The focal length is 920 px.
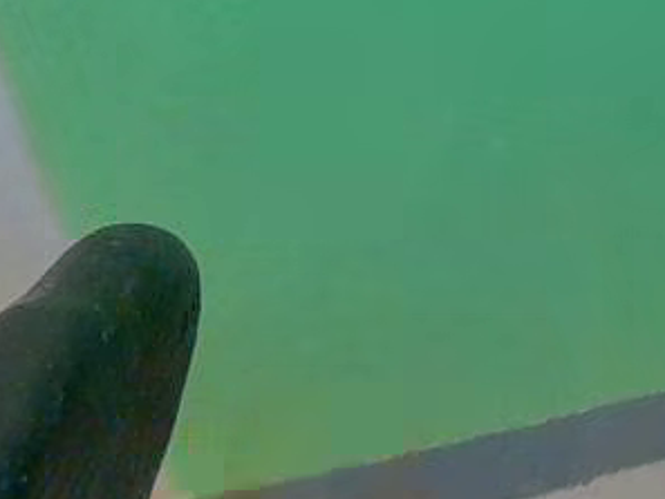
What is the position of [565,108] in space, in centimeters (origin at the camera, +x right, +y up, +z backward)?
(8.0, 4.8, -30.5)

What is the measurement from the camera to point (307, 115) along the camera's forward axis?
0.975ft

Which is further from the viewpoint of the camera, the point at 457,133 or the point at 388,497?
the point at 388,497

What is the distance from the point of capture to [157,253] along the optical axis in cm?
9.5

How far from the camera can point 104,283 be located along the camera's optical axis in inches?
3.37

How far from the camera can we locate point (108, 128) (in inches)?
11.60

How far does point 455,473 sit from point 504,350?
0.074m

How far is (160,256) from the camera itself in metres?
0.096

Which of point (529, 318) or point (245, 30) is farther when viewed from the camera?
point (529, 318)

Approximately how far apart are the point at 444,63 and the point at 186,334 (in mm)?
210

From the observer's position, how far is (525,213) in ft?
1.067

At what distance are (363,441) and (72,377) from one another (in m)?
0.315

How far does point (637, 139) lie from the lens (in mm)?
314

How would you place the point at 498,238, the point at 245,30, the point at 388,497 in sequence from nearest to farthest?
the point at 245,30
the point at 498,238
the point at 388,497

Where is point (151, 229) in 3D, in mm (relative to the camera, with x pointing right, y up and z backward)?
(-19, 2, -101)

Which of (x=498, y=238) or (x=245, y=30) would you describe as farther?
(x=498, y=238)

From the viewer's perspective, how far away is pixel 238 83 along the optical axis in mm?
289

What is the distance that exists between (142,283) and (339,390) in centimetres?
27.8

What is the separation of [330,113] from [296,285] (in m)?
0.068

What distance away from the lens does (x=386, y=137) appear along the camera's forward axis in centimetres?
30.4

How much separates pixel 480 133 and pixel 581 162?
0.131 feet

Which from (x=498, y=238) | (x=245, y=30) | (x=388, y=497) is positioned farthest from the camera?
(x=388, y=497)

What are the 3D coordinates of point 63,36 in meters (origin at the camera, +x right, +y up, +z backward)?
(-0.080, 0.064, -0.277)
